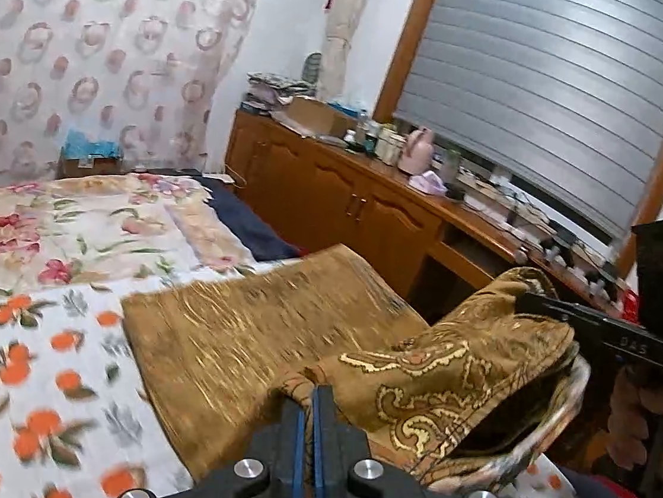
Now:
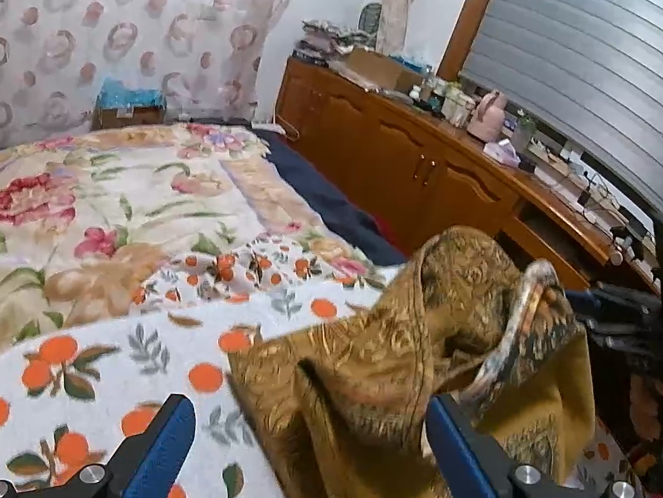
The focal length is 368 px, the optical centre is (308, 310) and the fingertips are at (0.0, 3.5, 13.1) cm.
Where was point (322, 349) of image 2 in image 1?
[183, 302]
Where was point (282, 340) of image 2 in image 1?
[156, 294]
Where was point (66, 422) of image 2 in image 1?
[17, 339]
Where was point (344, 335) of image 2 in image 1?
[201, 294]
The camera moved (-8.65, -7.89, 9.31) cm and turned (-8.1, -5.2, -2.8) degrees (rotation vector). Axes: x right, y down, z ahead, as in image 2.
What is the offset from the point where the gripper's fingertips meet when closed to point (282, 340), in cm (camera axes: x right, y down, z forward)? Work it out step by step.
In image 1: (156, 294)
Lens distortion: small
Without the rotation = (156, 294) rotated by (8.1, 5.2, 2.8) degrees = (194, 236)
Parallax in y = 236 - 340 = -104 px
Pixels from centre = 236 - 310 = -74 px
Depth = (focal length × move down - pixels from centre × move ahead) / parallax = (368 × (-7.89) - (-74) × 9.31) / (-104) = (-2903.52 - (-688.94)) / (-104) = -2214.58 / (-104) = 21.3 cm
Right of the camera = (x - centre x) × depth / focal length = (282 - 308) × 21.3 / 368 = -1.5 cm
Down from the camera = (y - centre y) × depth / focal length = (340 - 310) × 21.3 / 368 = 1.7 cm
From the fingertips = (right, down, depth) - fingertips = (-1.5, 1.7, 21.3) - (0.0, 3.5, 13.1) = (-1.5, -1.8, 8.2) cm
Between the fingers? no
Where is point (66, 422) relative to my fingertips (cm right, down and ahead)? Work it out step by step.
In image 1: (17, 339)
Lens distortion: too large to triangulate
Estimated depth ≈ 15.5 cm
Right of the camera ≈ -12.7 cm
Down from the camera ≈ 5.9 cm
From the fingertips = (right, down, depth) - fingertips = (-12.7, 5.9, 15.5) - (0.0, 3.5, 13.1) = (-12.7, 2.4, 2.4) cm
Between the fingers? no
